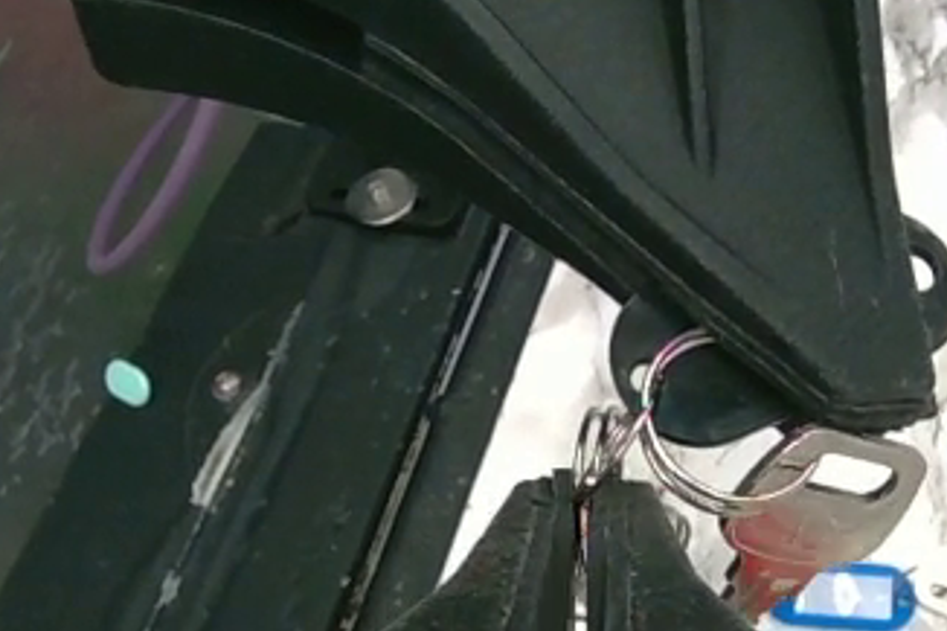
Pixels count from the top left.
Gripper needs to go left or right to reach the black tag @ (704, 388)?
Right
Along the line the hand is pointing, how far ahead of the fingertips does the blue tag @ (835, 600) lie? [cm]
Around 9.6 centimeters
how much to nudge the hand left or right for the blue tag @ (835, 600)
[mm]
Right: 69 millimeters
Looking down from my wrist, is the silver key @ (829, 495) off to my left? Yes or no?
No
